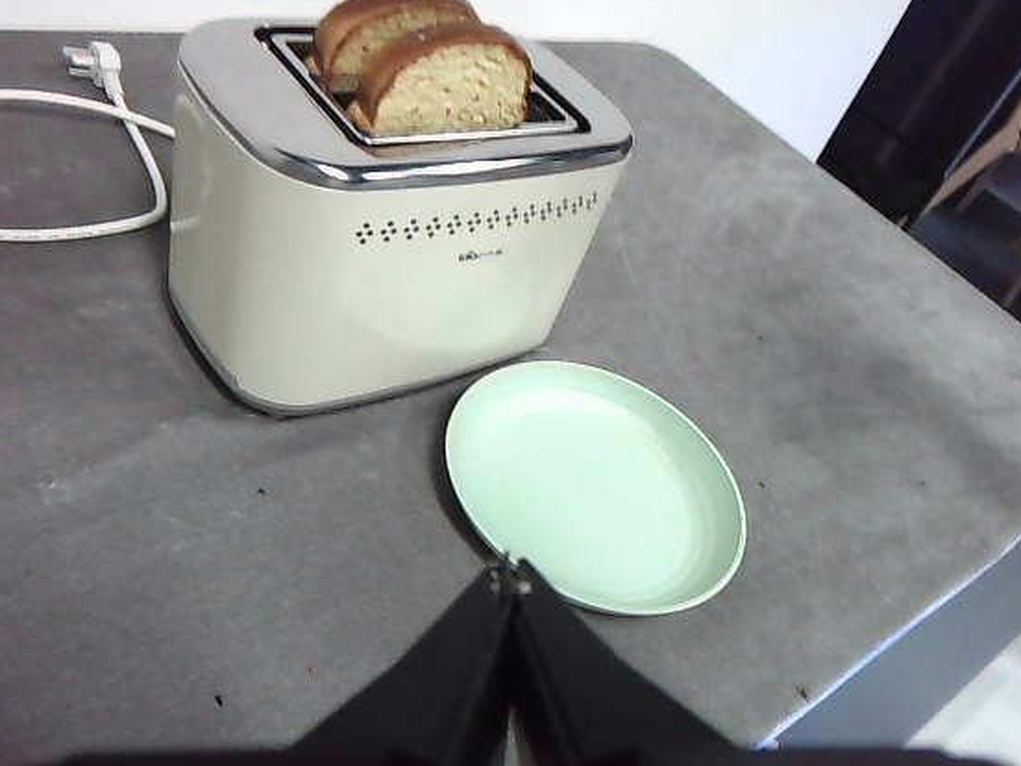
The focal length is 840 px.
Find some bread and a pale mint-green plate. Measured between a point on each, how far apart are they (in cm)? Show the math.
Bread: pixel (444, 78), depth ≈ 41.7 cm
Pale mint-green plate: pixel (583, 476), depth ≈ 54.4 cm
Offset in the image plane ≈ 22.1 cm
Depth offset = 54.4 - 41.7 = 12.7 cm
Total distance = sqrt(offset in the image plane^2 + depth offset^2) = sqrt(22.1^2 + 12.7^2) = 25.5 cm
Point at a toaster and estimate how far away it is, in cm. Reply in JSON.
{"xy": [354, 267], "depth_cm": 42.6}
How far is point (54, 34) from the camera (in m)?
0.73
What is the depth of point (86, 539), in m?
0.42
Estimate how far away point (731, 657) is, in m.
0.49
